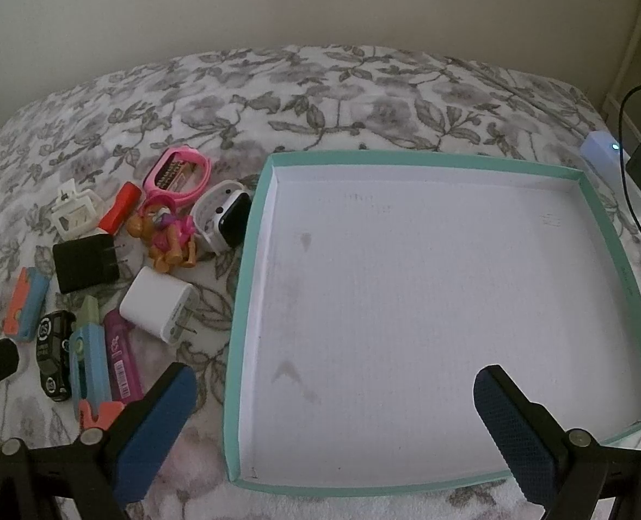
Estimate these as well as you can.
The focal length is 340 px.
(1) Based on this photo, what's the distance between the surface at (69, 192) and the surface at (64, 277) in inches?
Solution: 3.6
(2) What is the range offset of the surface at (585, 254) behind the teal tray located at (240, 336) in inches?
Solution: 1.4
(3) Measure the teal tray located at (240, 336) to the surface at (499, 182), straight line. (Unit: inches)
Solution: 9.7
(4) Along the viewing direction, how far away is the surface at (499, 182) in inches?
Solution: 10.4
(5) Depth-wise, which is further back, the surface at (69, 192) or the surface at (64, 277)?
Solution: surface at (69, 192)
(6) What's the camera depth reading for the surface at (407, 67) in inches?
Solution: 15.4
